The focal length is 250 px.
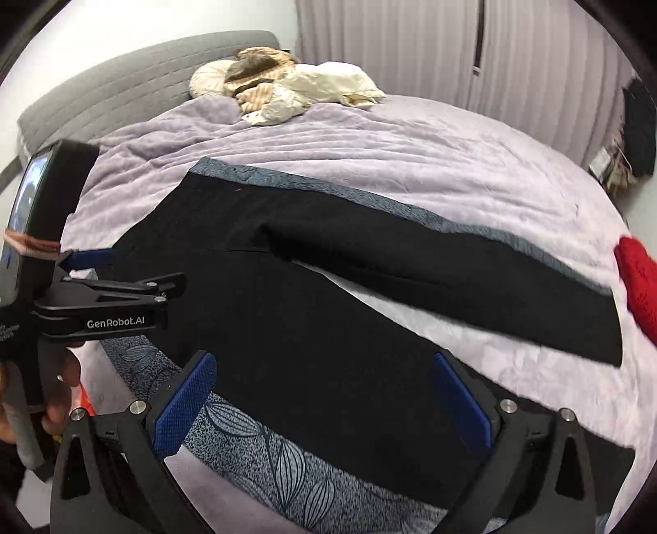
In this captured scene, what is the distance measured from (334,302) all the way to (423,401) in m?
0.11

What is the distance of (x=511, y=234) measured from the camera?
335mm

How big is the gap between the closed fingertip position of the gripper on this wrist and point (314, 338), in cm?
6.7

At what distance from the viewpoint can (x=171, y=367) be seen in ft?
0.56

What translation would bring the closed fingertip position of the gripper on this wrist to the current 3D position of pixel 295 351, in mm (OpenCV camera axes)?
(-21, 19, 56)

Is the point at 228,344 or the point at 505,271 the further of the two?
the point at 505,271

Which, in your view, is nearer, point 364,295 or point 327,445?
point 327,445

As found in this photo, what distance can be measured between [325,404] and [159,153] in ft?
2.23

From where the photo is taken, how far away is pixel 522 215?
15.27 inches

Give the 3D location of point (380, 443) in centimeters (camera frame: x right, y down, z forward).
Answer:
(4.0, 11.0, 14.0)

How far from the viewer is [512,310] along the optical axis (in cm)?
22.7

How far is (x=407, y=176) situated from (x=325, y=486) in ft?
1.51

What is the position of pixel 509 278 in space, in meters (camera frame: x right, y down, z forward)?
(0.241, 0.000, 0.258)

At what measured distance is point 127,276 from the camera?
225mm

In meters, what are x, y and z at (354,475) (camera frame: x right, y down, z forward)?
(0.021, 0.126, 0.125)

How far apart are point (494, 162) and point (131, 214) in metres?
1.00

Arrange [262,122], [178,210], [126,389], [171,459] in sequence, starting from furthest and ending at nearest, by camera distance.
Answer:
[262,122] > [178,210] > [126,389] > [171,459]

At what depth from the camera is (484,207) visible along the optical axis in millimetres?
391

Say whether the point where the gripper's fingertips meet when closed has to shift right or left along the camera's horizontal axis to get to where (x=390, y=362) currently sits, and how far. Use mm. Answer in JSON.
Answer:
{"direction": "right", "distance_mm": 52}

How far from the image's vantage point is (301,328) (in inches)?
7.86

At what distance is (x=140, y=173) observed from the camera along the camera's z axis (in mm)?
404

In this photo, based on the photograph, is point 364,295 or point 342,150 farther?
point 342,150

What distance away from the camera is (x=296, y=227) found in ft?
0.89

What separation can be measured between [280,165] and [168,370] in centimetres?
38.4

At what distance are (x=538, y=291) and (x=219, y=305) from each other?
38.5 cm

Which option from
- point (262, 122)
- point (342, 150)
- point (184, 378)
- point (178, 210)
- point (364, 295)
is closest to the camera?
point (184, 378)

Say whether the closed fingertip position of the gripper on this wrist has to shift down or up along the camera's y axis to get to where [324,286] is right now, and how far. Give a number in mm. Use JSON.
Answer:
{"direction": "up", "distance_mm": 29}
